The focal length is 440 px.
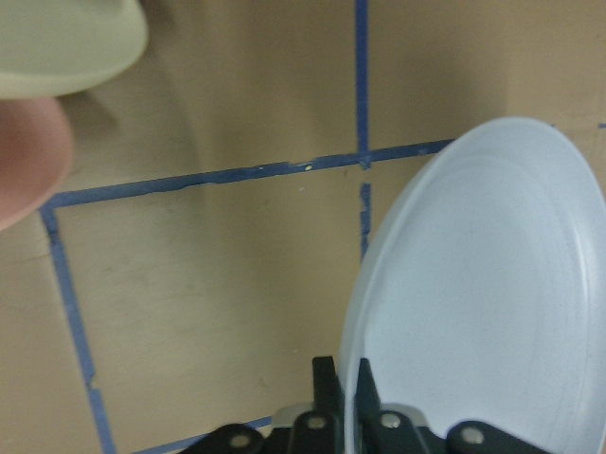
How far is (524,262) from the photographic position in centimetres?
24.0

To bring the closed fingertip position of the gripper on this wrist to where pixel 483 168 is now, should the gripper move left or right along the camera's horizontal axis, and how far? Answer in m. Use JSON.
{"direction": "right", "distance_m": 0.081}

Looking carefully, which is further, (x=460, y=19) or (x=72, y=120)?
(x=460, y=19)

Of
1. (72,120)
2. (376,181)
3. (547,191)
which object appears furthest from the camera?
(376,181)

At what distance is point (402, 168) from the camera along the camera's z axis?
0.377 m

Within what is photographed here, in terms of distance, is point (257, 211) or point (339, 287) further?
point (339, 287)

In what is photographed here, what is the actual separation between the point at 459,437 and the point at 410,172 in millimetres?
297

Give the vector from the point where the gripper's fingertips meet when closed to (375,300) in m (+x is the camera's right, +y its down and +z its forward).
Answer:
(0.021, -0.023, 0.052)

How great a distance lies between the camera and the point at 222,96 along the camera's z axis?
1.048 feet

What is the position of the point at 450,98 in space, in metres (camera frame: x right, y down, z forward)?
(0.121, -0.109, 0.368)

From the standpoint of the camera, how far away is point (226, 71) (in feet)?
1.032

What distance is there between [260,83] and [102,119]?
11.3 cm

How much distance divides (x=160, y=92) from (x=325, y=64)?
0.401 feet

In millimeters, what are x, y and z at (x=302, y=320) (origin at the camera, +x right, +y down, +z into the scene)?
(-3, 83, 398)

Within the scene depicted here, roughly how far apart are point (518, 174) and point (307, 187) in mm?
162

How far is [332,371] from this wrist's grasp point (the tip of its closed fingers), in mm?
17

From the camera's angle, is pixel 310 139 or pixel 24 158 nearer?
pixel 24 158

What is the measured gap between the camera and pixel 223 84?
0.317 m

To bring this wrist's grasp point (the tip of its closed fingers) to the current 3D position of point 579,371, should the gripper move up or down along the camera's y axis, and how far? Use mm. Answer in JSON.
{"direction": "down", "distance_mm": 21}

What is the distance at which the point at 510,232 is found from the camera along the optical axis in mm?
239

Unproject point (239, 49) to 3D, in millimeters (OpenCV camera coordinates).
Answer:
(-47, -128, 312)

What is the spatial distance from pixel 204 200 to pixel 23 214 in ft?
0.496

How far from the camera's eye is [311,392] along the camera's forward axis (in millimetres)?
426

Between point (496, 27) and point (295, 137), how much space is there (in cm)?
18.9

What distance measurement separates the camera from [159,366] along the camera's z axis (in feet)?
1.228

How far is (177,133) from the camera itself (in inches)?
12.56

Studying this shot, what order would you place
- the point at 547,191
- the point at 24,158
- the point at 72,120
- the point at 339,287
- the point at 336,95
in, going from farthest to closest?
the point at 339,287
the point at 336,95
the point at 72,120
the point at 547,191
the point at 24,158
